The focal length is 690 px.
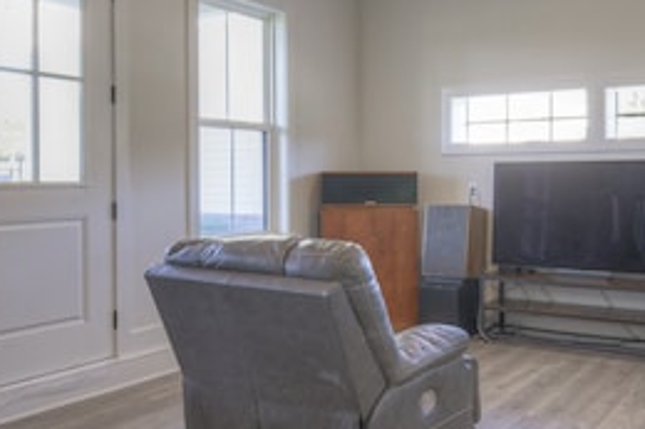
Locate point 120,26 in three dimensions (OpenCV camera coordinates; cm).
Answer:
(-112, -109, 411)

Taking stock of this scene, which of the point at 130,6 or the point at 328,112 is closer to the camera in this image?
the point at 130,6

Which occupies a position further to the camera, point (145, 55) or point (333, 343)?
point (145, 55)

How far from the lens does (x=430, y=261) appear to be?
200 inches

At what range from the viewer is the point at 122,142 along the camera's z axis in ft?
13.7

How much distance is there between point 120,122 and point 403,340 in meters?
2.38

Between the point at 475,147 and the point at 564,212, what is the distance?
100 centimetres

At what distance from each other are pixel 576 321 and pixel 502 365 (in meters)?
0.97

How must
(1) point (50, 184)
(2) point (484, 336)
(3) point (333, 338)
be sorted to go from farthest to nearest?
(2) point (484, 336) > (1) point (50, 184) > (3) point (333, 338)

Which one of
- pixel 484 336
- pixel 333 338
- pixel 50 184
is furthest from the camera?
pixel 484 336

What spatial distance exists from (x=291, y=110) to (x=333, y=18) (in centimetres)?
98

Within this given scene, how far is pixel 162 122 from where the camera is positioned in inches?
174

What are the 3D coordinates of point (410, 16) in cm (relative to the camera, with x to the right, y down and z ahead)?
(77, -169, 570)

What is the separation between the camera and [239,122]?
505 cm

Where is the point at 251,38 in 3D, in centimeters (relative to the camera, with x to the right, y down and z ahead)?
(-49, -132, 520)

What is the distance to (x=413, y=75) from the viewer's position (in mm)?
5702

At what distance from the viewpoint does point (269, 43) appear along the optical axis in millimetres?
5290

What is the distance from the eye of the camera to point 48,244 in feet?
12.7

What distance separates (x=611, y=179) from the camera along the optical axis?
4409 mm

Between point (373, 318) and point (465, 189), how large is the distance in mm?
3404

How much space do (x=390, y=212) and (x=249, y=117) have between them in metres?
1.25

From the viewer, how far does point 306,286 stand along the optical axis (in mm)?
2143

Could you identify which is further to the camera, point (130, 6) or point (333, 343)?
point (130, 6)
